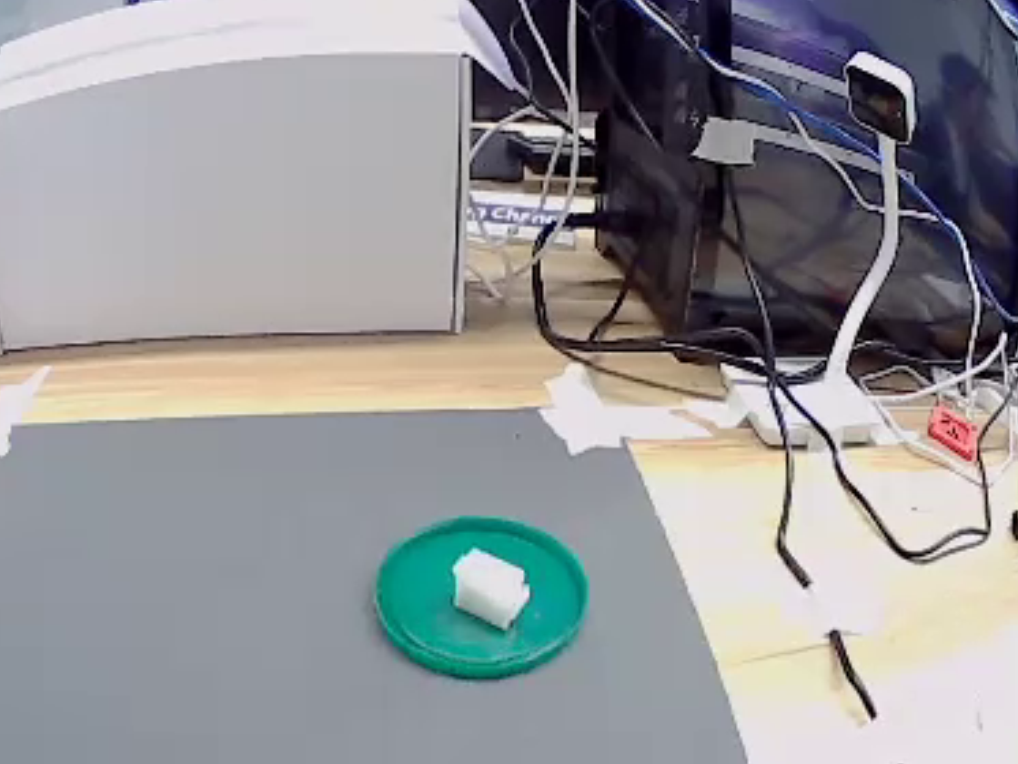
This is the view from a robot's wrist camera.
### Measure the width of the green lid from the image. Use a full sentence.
The true width of the green lid is 0.087 meters.

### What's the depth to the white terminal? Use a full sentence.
The camera is separated from the white terminal by 0.302 meters.

